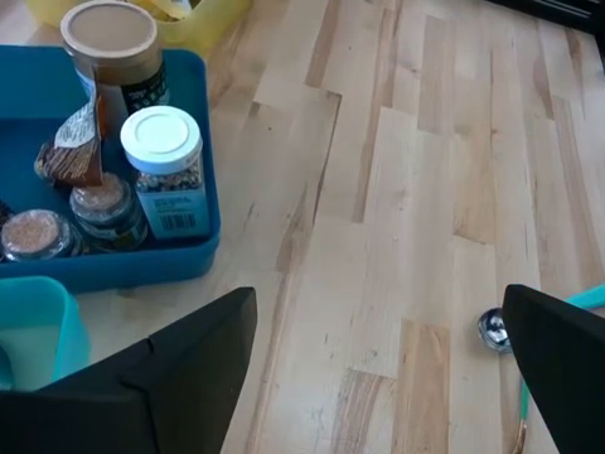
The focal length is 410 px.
When you look at this picture and think about how far things are from the camera, which would you say is nearer, the surface at (x=261, y=139) or the surface at (x=87, y=143)? Answer: Should be the surface at (x=87, y=143).
the surface at (x=170, y=285) or the white-capped jar at (x=164, y=173) nearer to camera Answer: The white-capped jar at (x=164, y=173) is in front.
depth of the surface at (x=426, y=410) Answer: Looks like 0.298 m.
Which is at less depth: the surface at (x=11, y=58) or the surface at (x=206, y=367)? Answer: It's the surface at (x=206, y=367).
Compute the depth of the surface at (x=519, y=27) in camera coordinates. Answer: Approximately 0.569 m.
Please give distance of the white-capped jar at (x=164, y=173) from the surface at (x=261, y=139). Answer: It comes to 0.162 m.
Let me check the distance from the surface at (x=87, y=143) to the surface at (x=206, y=367). Answer: ~0.249 m
what's the real distance the surface at (x=11, y=58) to the surface at (x=170, y=285) Answer: About 0.213 m apart.
